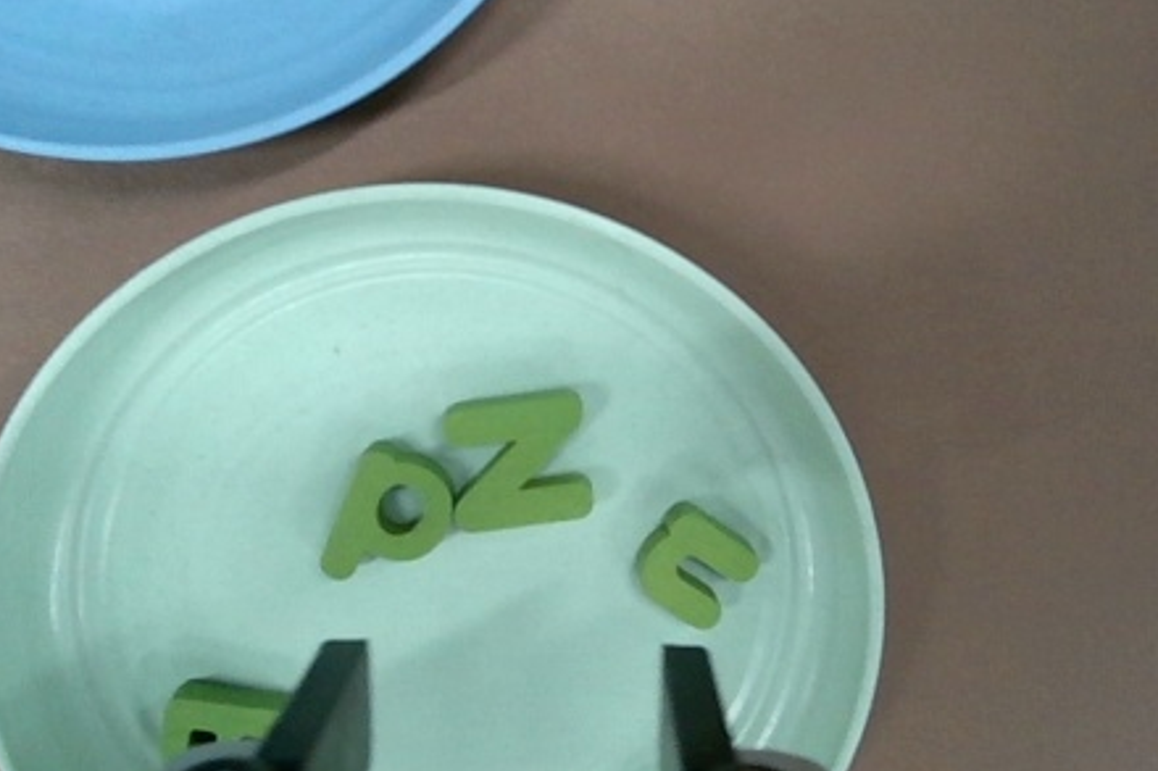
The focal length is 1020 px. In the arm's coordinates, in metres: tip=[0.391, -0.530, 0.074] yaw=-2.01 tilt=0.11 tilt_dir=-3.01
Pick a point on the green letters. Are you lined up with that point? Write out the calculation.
Green letters: at (490, 482)
Where the gripper would land: (512, 550)
Error right in the picture: about -0.005 m
Error up in the picture: about 0.020 m
Picture right, in the arm's axes = (cos(yaw), sin(yaw)) = (cos(-2.01), sin(-2.01)) = (-0.425, -0.905)
Picture up, in the arm's axes = (-sin(yaw), cos(yaw)) = (0.905, -0.425)
Move = error right * picture right + error up * picture up = -0.005 * (-0.425, -0.905) + 0.020 * (0.905, -0.425) = (0.020, -0.004) m
Goal = tip + move = (0.391, -0.530) + (0.020, -0.004) = (0.411, -0.534) m
Distance to move = sqrt(0.020^2 + (-0.004)^2) = 0.02040 m
Lined up (within 0.02 m)? 0.02040 >= 0.02, so no
